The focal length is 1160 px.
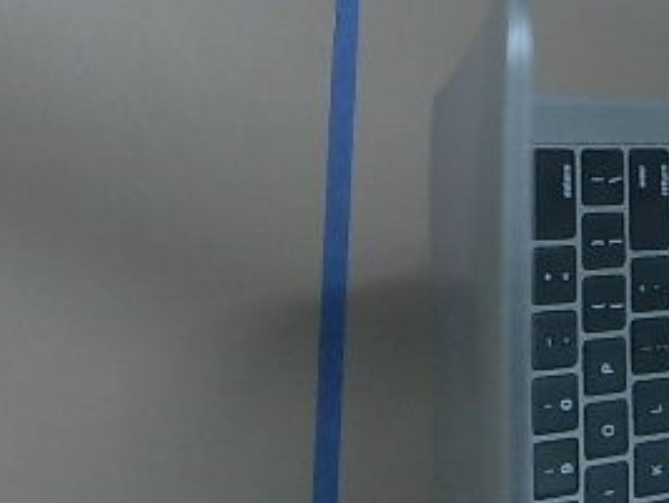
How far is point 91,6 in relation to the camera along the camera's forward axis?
1.528 ft

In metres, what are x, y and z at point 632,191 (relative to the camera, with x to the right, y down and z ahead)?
(0.095, -0.019, 0.365)

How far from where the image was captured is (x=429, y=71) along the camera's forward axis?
1.463 feet

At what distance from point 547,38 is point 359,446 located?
17.2 centimetres

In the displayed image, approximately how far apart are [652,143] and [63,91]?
23.3 centimetres

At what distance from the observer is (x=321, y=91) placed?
1.481 ft

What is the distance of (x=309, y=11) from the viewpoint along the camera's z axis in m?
0.454

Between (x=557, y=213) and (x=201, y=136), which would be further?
(x=201, y=136)

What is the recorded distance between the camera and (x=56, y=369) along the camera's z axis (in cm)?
46.4

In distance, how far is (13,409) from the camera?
0.466m

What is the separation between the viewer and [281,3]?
17.96 inches

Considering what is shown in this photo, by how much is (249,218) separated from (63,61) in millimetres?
98

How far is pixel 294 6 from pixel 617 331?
0.609 ft

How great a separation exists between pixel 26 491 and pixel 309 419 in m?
0.115

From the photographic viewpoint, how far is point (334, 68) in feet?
1.480

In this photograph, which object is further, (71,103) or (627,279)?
(71,103)

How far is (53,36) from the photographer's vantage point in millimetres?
467

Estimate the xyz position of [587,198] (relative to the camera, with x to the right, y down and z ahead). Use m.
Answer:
(0.079, -0.016, 0.358)

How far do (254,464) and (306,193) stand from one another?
4.16 inches

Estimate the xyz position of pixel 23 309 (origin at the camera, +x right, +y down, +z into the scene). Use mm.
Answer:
(-121, 22, 466)

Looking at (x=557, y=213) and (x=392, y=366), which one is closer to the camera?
(x=557, y=213)
